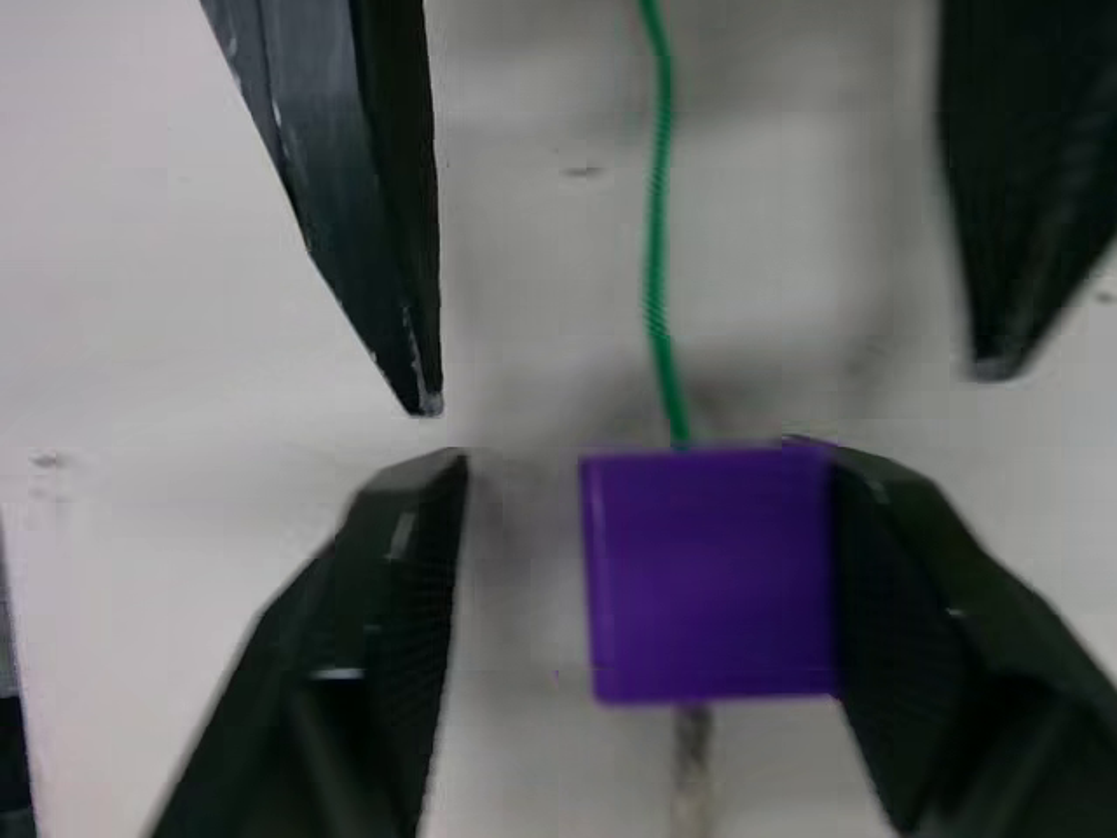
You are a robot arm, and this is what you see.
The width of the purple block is 29 mm.
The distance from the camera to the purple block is 83 mm.
